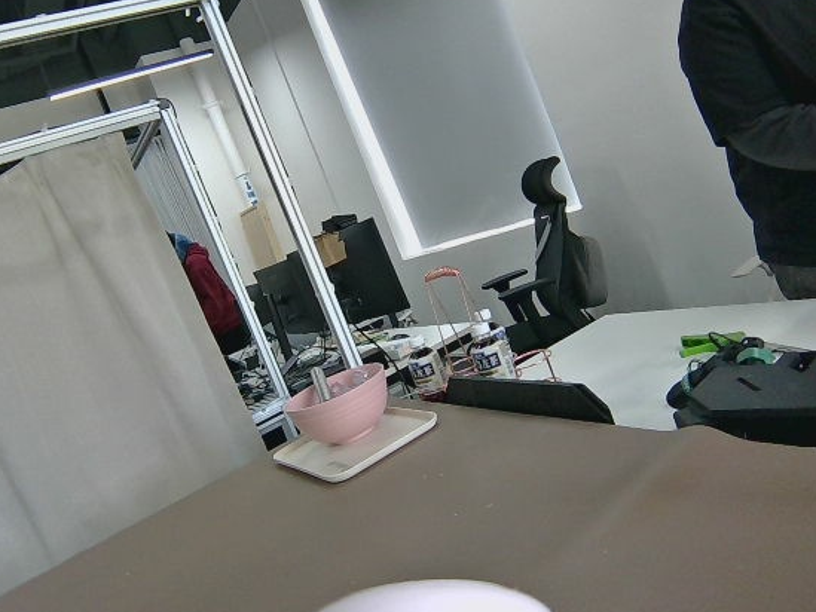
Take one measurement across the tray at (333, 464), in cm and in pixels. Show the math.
True size ≈ 26.1 cm
Edge pixels: (292, 468), (436, 420)
Size in the image = √((436 - 292)² + (468 - 420)²) = 152 px
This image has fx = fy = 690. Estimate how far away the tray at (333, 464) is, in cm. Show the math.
Depth = focal length · true size / size in the image = 690 · 26.1 / 152 = 118.5 cm
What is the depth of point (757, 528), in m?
0.564
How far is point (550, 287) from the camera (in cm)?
298.7
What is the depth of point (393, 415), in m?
1.286
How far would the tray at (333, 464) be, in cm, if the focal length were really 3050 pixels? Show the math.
Depth = focal length · true size / size in the image = 3050 · 26.1 / 152 = 523.7 cm
